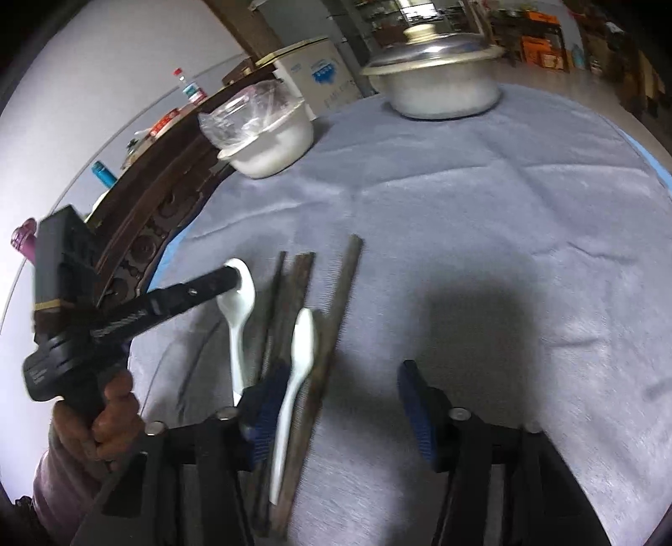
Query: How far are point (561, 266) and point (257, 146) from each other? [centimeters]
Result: 39.9
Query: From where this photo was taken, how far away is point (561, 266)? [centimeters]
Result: 12.7
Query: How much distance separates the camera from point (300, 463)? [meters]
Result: 0.142
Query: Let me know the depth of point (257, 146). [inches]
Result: 12.9
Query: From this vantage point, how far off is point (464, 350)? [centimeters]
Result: 13.7
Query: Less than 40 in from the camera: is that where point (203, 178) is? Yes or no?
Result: yes
